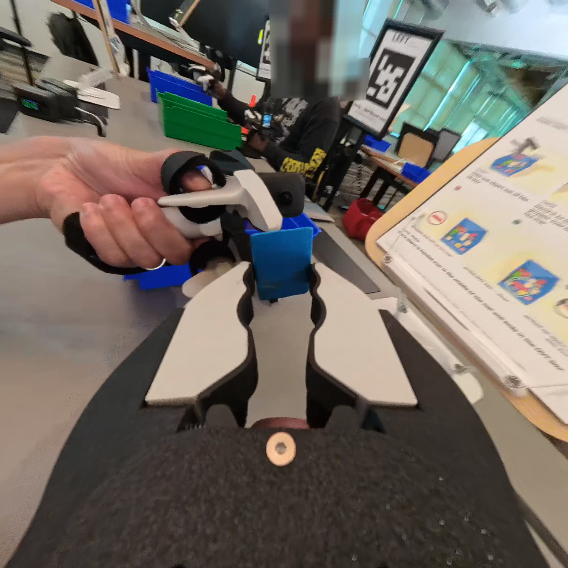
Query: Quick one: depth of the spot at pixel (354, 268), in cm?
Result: 57.9
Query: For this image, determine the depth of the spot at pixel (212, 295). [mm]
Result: 100
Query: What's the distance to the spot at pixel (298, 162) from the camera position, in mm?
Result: 1117
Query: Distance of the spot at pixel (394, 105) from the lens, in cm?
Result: 85.4
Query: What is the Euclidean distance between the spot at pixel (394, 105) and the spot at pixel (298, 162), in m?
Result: 0.428
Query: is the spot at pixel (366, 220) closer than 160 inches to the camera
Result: yep
